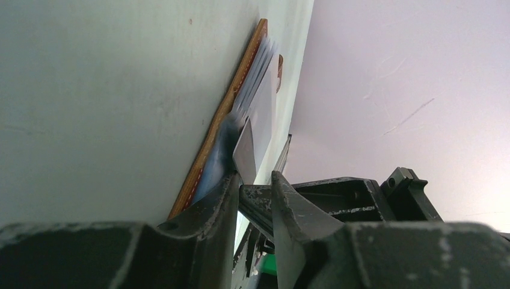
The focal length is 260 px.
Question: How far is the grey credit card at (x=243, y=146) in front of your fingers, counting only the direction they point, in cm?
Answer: approx. 1.5 cm

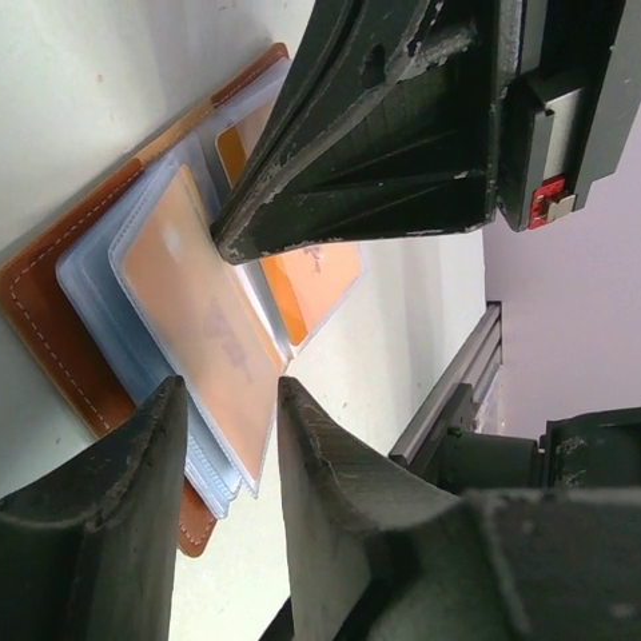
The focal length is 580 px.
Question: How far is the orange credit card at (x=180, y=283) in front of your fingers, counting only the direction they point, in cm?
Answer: approx. 2.8 cm

